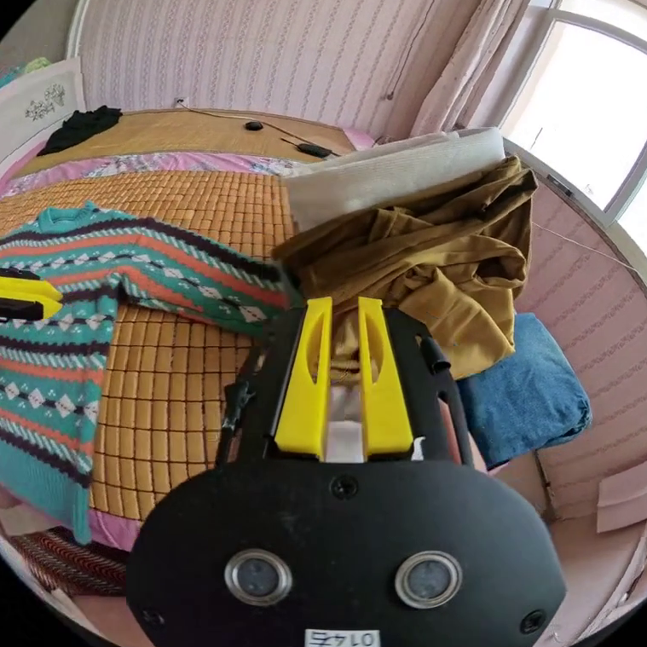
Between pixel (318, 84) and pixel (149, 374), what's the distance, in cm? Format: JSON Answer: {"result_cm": 184.4}
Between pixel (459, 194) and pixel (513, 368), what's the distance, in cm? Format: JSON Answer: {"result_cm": 28.9}
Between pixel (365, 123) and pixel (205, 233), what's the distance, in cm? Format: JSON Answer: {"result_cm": 166.8}
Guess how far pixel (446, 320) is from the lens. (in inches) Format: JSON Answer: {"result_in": 10.5}
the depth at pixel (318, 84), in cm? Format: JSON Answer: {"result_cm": 109.6}
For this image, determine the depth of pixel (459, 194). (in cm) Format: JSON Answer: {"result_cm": 21.4}
